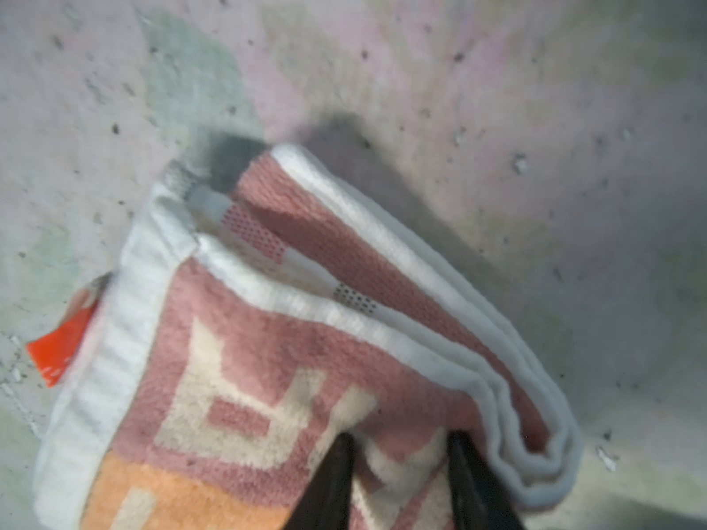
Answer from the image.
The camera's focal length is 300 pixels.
| lateral gap from the gripper to the towel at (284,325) | left 1.1 in |
| Wrist image vertical direction from the gripper axis for the towel | up |
